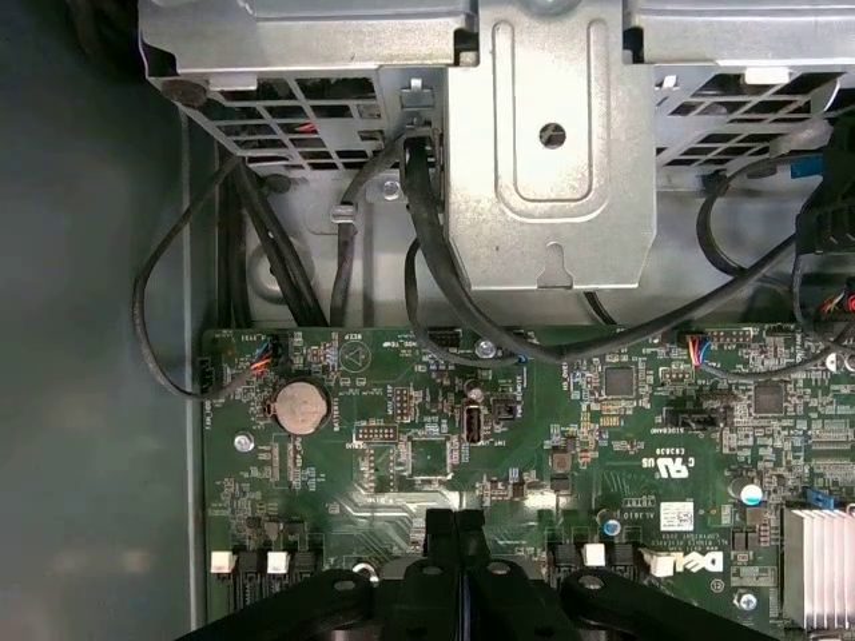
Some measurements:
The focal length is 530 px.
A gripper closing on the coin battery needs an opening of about two centimetres.
